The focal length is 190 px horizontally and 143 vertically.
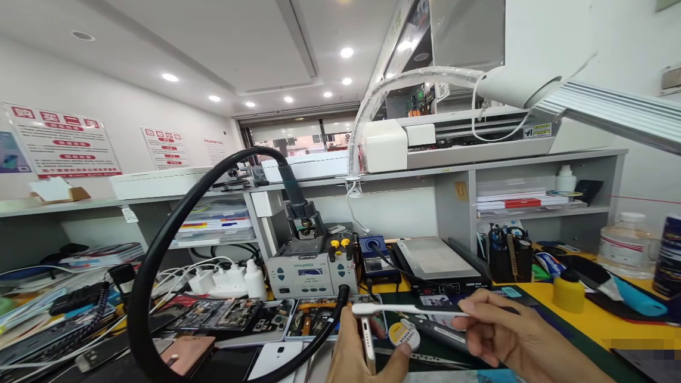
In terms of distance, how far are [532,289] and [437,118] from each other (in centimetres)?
53.5

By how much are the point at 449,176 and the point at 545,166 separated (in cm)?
25.0

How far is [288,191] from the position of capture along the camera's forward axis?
429 millimetres

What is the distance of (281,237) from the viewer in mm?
607

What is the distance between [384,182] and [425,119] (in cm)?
27.1

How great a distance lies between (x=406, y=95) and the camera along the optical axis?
1762 millimetres

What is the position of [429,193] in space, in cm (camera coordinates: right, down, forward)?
(36.7, 1.1, 78.9)

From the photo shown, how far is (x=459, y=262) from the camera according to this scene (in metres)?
0.45

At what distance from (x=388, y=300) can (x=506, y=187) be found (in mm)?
444

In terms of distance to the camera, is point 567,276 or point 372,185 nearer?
point 567,276

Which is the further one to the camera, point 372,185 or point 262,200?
point 372,185

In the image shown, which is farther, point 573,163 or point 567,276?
point 573,163

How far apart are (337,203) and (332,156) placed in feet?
1.00

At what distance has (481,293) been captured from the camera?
9.86 inches

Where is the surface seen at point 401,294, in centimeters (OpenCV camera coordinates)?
(13.6, 30.3, 43.5)

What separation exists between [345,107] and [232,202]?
14.030ft

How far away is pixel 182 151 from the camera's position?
9.777ft

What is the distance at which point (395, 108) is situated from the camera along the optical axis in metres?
1.98

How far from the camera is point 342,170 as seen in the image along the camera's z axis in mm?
460

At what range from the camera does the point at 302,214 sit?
0.45 metres

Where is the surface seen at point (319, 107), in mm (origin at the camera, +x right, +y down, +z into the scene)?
(-423, -2260, 3814)
